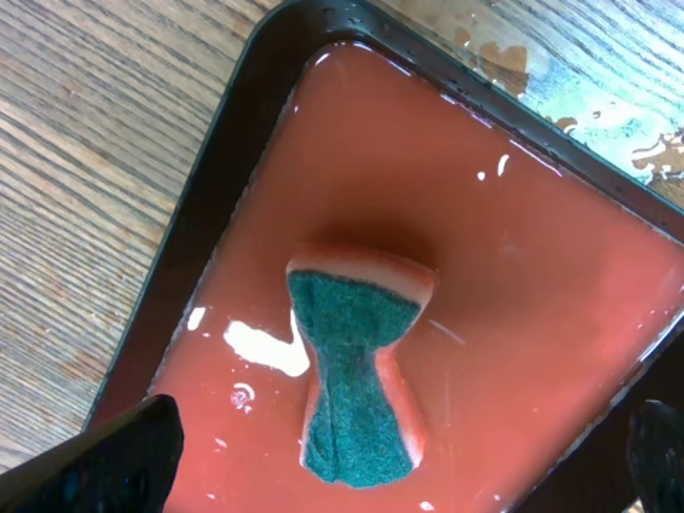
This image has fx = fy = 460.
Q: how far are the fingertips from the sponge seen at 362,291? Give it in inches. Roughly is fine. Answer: 3 inches
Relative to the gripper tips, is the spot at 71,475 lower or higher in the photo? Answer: lower
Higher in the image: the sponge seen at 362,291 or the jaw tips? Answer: the sponge seen at 362,291
